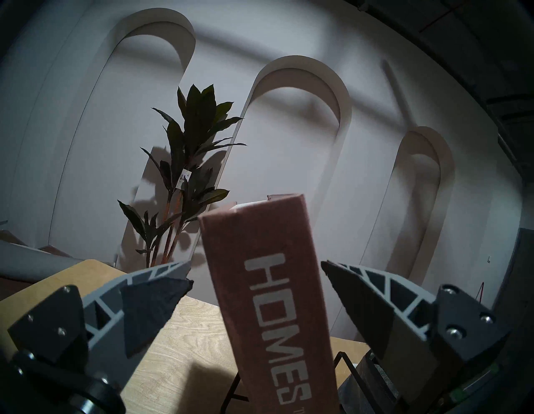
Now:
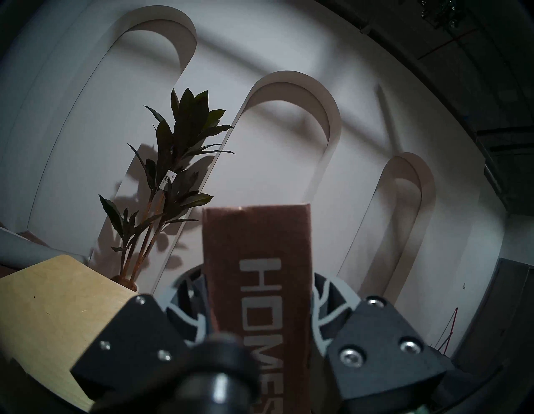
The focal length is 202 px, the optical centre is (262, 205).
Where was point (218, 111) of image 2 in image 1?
[225, 104]
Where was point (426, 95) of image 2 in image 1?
[432, 67]
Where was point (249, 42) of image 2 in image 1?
[248, 32]
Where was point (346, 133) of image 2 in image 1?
[357, 113]
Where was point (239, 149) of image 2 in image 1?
[250, 140]
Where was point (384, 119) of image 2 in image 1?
[394, 94]
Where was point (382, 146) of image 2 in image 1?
[395, 122]
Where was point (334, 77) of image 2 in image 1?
[339, 57]
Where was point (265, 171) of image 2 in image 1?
[278, 161]
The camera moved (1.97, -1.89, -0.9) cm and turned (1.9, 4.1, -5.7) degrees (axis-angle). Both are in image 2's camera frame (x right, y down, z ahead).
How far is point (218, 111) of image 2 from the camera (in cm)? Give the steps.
Same point in image 1: (225, 104)
Lens distortion: small
Without the rotation = (225, 104) rotated by (-1.9, -4.1, 5.7) degrees = (221, 107)
Parallax in y = 107 − 111 = -4 px, too small to triangulate
Estimated depth ≈ 110.3 cm
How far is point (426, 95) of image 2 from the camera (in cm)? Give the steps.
Same point in image 1: (432, 67)
Lens distortion: too large to triangulate
Estimated depth ≈ 177.8 cm
